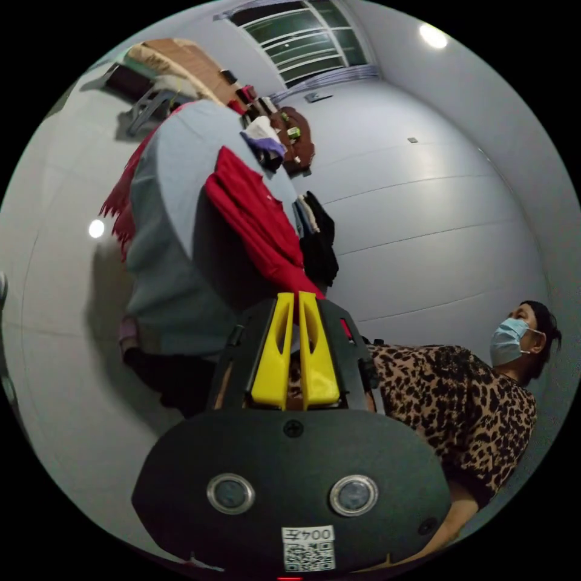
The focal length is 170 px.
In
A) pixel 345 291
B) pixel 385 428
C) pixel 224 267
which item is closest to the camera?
pixel 385 428

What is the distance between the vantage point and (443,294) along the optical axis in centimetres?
106.2

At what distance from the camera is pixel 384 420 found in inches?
1.83

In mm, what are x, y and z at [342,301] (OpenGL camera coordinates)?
(417, -41, -1414)

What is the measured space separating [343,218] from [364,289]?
706mm

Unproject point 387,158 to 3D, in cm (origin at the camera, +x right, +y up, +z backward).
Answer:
(102.2, 151.0, -133.3)

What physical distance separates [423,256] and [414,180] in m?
0.84

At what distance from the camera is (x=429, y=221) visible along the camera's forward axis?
1142 millimetres

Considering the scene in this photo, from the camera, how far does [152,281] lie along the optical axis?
0.36 meters

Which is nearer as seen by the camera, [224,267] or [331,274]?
[224,267]

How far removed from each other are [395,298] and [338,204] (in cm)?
103.8

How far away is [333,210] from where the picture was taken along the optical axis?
154.0cm

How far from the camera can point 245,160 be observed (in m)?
0.65

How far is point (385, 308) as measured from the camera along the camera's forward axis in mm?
1260

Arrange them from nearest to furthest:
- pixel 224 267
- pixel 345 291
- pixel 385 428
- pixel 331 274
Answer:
pixel 385 428, pixel 224 267, pixel 331 274, pixel 345 291

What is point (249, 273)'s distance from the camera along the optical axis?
0.52 m

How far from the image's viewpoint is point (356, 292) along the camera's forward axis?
137.6cm

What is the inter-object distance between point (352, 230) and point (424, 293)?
82.9 cm

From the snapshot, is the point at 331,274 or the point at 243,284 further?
the point at 331,274

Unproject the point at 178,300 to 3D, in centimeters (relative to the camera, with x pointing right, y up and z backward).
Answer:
(-30.5, -1.0, -39.3)

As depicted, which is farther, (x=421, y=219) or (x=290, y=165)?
(x=290, y=165)

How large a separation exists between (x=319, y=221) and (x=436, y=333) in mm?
1262

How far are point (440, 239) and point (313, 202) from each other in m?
1.15
